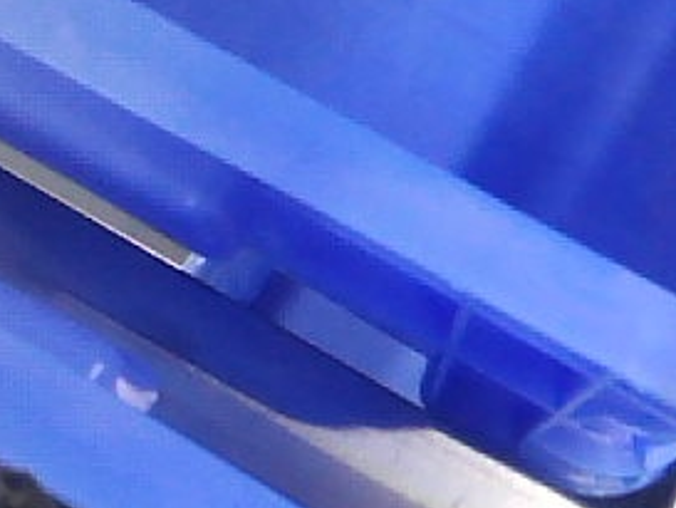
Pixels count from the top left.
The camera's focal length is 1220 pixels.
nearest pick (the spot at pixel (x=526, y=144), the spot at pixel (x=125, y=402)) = The spot at pixel (x=125, y=402).
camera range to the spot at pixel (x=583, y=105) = 35.2 centimetres.
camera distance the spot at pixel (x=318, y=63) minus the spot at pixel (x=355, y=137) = 16.9 centimetres.
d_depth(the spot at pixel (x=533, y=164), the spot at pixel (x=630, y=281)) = 17.2 centimetres.
